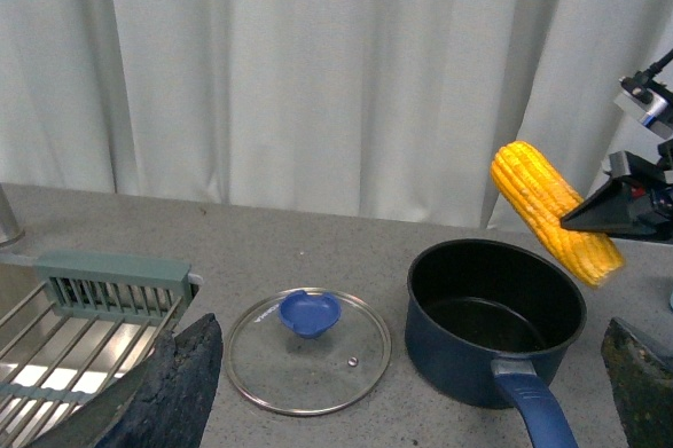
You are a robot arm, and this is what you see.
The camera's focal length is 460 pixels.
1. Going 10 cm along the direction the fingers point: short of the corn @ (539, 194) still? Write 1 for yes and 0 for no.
1
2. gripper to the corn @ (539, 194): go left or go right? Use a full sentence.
To grasp the corn @ (539, 194), the jaws have to slide right.
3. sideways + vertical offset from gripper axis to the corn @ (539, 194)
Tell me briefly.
Move 14.1 cm right and 9.1 cm down.
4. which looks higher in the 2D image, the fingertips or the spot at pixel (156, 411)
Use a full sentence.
The fingertips are higher in the 2D image.
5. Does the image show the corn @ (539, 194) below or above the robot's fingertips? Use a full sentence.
In the image, the corn @ (539, 194) is above the robot's fingertips.
